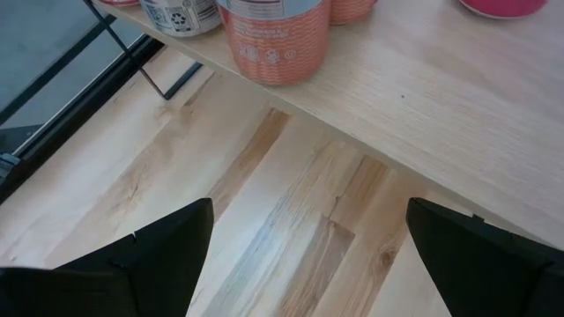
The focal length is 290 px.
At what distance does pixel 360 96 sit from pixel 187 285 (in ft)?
0.488

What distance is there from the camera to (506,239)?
0.070 metres

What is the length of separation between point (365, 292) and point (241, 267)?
121mm

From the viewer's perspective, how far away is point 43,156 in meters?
0.326

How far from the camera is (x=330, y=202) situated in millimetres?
301

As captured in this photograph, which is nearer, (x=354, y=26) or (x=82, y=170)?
(x=354, y=26)

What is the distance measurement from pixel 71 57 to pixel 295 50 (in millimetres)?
1697

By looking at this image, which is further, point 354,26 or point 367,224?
point 367,224

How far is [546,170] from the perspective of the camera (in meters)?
0.157

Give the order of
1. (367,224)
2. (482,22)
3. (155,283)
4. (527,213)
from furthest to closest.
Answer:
(367,224) → (482,22) → (527,213) → (155,283)

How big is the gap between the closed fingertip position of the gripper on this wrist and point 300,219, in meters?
0.191

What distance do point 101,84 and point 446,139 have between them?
386 millimetres

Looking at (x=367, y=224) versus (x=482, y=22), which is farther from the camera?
(x=367, y=224)

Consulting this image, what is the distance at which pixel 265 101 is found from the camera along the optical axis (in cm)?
35.3

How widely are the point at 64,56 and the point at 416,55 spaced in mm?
1741

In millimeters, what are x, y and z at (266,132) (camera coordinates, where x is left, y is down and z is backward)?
(21, -35, -337)

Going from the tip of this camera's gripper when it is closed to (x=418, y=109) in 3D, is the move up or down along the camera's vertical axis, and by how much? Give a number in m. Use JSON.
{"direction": "up", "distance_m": 0.052}

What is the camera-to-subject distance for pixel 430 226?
0.302 ft

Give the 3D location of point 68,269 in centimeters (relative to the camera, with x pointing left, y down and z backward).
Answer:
(4.4, 2.2, -5.7)

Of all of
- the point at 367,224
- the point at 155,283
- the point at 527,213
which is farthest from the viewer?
the point at 367,224

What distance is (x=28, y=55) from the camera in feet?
4.629

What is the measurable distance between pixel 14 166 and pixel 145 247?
35.0 centimetres

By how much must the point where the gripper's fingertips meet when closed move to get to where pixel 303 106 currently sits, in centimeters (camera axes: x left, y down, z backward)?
(-0.2, -5.4, -7.3)

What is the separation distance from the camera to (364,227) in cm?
29.0

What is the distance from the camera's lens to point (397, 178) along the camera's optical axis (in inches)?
12.05

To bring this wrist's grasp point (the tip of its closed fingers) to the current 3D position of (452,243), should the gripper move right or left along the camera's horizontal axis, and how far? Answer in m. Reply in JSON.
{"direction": "right", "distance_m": 0.039}

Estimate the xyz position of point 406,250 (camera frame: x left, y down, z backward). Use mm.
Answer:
(-120, 87, -279)
